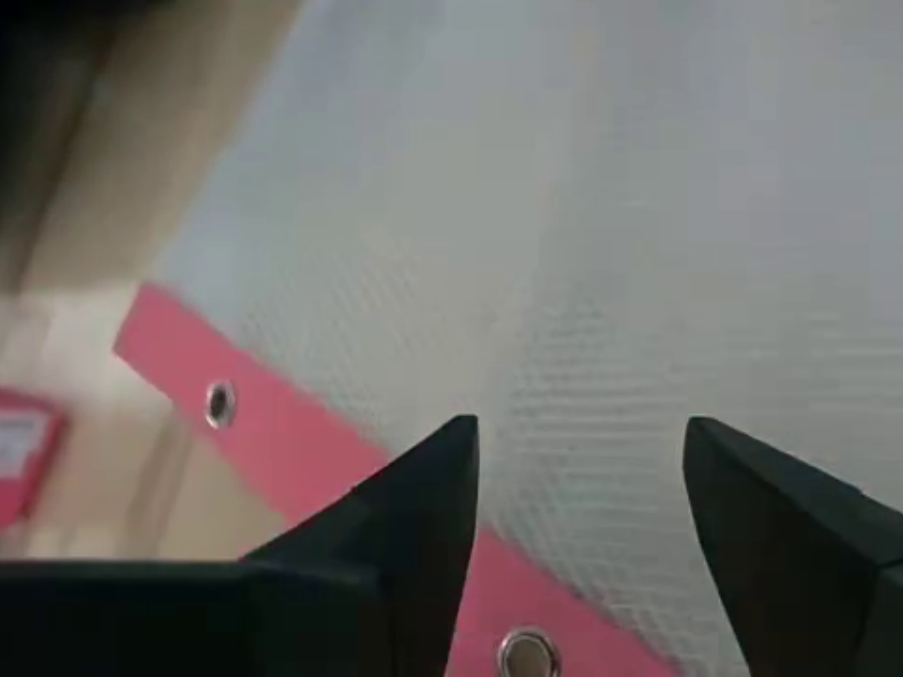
Operator: Give the straight-line distance between the metal eyelet at <527, 640> and the tool tip.
Robot: 5.5 cm
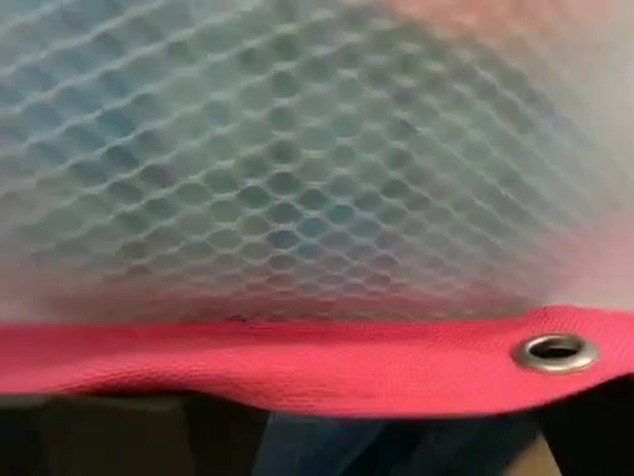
Operator: Give the straight-line distance between the metal eyelet at <552, 352> and the tool tip.
Robot: 4.3 cm
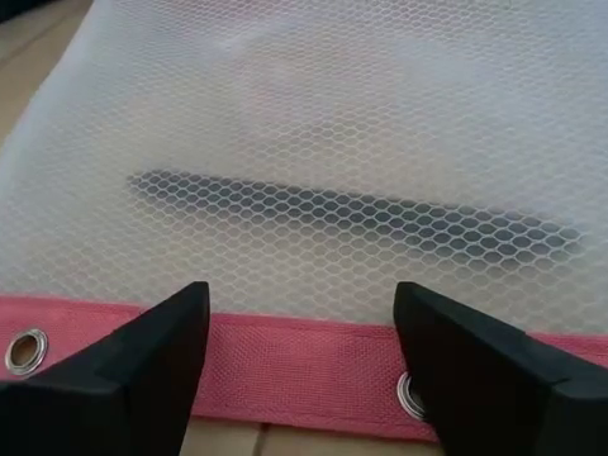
Operator: Give the straight-line distance between the metal eyelet at <25, 354> and the tool tip.
Robot: 8.1 cm
